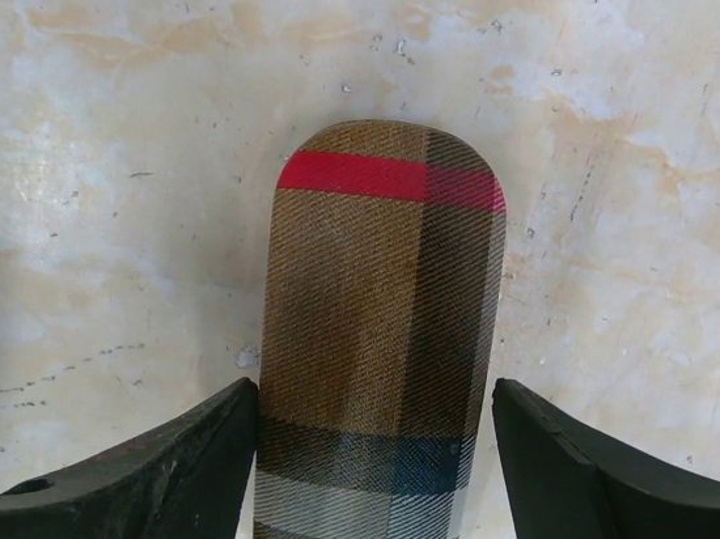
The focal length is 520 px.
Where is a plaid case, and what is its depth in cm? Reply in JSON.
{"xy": [385, 258], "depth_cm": 12.2}
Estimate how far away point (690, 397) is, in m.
0.184
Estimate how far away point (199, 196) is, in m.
0.148
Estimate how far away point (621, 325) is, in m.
0.173
